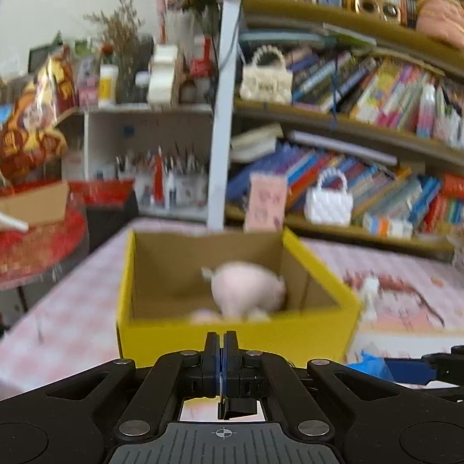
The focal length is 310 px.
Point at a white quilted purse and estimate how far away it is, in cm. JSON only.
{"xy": [326, 207], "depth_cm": 75.0}
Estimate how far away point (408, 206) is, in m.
0.776
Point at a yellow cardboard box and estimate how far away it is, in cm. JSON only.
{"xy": [163, 284], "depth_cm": 46.1}
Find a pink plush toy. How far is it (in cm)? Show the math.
Location: (245, 290)
Edges: (211, 290), (285, 290)
Size in pixels = 285 − 211 = 74 px
Physical size ≈ 10.8 cm
Distance from the camera = focal length × physical size / size in pixels = 310 × 10.8 / 74 = 45.2 cm
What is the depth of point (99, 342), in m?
0.371
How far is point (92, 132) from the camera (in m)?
0.801
